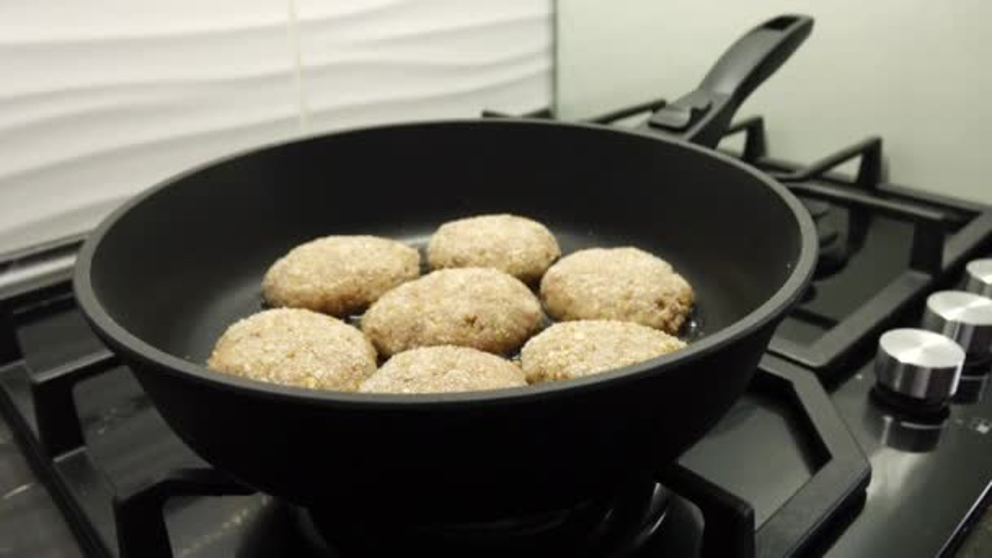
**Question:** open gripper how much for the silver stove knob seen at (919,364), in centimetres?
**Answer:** approximately 3.5cm

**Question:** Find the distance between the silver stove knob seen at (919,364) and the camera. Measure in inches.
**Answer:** approximately 18.8in

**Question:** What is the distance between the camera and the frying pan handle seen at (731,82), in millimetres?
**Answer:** approximately 590mm

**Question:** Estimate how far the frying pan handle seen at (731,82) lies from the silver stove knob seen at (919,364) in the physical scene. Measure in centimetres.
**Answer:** approximately 18.3cm

